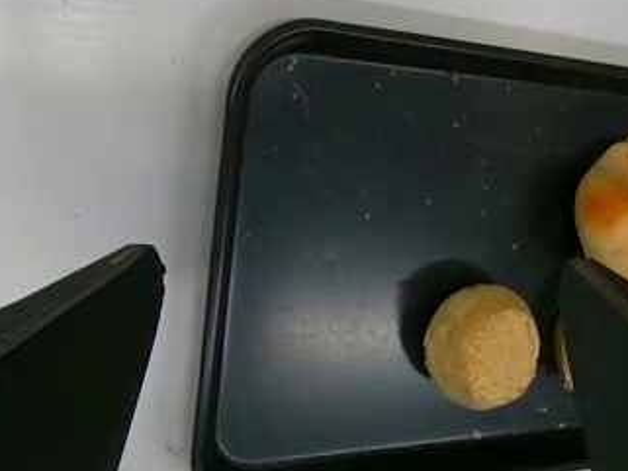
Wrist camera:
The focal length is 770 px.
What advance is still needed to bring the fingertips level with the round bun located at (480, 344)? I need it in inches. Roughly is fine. ~4 inches
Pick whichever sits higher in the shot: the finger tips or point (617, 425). the finger tips
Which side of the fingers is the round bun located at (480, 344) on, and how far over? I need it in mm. right by 52 millimeters
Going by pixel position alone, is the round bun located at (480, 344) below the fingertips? yes
